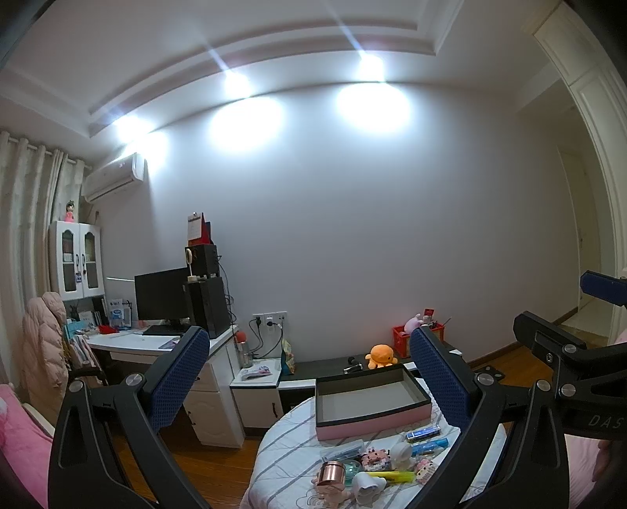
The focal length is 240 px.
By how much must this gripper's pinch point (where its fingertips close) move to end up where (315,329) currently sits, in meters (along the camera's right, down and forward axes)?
(0.055, 0.463, 1.508)

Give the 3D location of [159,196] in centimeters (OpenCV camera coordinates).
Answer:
(-125.5, -52.2, 172.4)

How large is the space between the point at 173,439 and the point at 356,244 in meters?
1.944

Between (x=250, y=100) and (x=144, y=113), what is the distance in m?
0.980

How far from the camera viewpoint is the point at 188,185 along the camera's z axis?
1.706 meters

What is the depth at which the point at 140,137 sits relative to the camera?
1.763 meters

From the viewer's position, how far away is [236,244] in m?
1.671

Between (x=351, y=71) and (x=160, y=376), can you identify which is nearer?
(x=160, y=376)

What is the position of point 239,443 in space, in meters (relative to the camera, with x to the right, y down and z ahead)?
(-0.430, 1.161, 1.139)

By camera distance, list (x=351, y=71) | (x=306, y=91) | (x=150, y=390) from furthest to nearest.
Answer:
(x=306, y=91), (x=351, y=71), (x=150, y=390)

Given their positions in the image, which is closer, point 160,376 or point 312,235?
point 160,376

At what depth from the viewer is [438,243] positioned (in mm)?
1609

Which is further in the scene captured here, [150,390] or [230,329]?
[230,329]

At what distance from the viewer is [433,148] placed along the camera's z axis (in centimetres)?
161.7

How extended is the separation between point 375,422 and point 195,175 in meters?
1.936

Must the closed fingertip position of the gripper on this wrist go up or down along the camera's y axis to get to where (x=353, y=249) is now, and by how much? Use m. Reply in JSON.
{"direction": "up", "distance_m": 0.094}

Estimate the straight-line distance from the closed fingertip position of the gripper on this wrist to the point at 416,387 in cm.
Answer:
59.2

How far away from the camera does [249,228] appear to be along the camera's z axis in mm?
1668

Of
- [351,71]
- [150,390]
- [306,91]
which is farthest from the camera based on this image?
[306,91]

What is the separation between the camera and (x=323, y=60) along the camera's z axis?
1373 mm

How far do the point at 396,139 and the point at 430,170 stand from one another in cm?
36.5

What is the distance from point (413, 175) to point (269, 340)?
161.4 cm

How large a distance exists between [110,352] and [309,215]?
1.735m

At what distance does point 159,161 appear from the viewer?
1.734 metres

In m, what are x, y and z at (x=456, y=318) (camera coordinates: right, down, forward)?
(1.169, 0.476, 1.593)

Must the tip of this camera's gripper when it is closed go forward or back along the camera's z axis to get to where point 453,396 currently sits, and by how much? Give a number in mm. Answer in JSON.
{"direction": "back", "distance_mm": 65}

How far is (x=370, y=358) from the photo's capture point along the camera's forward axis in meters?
1.387
